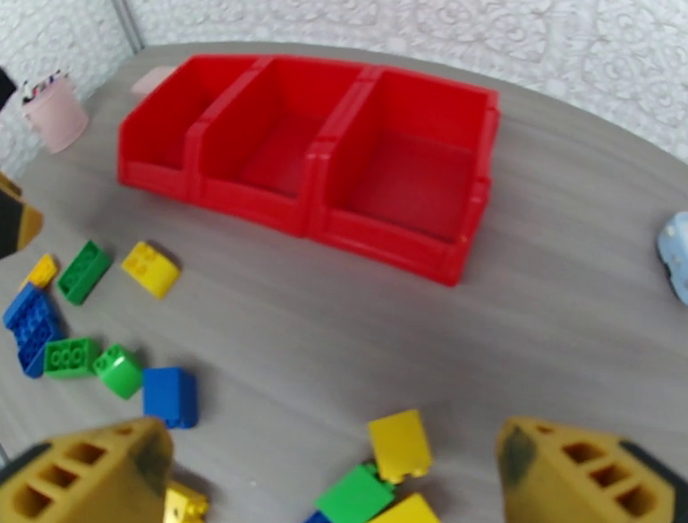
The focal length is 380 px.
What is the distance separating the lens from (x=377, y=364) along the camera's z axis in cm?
26.3

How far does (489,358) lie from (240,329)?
0.633 feet

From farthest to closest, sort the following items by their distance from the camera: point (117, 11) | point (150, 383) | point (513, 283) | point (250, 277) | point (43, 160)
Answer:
point (117, 11)
point (43, 160)
point (250, 277)
point (513, 283)
point (150, 383)

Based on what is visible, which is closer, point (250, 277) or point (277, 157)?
point (250, 277)

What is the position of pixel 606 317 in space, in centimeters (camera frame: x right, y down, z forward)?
(22.7, 4.8, 25.8)

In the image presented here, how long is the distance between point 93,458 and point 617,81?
1.986ft

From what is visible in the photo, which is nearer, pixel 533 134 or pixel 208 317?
pixel 208 317

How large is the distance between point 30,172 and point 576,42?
86.8 centimetres

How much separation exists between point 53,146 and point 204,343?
1.582 feet

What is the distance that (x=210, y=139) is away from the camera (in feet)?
0.997

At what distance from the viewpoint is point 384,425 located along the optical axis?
0.698 ft

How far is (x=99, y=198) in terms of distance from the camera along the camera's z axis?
0.384 meters

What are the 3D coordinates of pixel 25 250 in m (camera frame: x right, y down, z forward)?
(-0.430, -0.014, 0.358)

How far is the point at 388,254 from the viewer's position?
0.886 feet

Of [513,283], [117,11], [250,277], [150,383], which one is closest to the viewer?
[150,383]

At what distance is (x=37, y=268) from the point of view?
1.060ft

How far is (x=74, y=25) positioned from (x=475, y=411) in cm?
90.4

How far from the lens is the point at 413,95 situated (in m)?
0.330

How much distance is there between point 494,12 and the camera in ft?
1.228

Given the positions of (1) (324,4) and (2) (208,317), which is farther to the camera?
(1) (324,4)

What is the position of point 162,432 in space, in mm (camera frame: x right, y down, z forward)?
(-50, 47, 86)

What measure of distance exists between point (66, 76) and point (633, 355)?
0.821 m

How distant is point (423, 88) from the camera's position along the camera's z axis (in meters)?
0.319
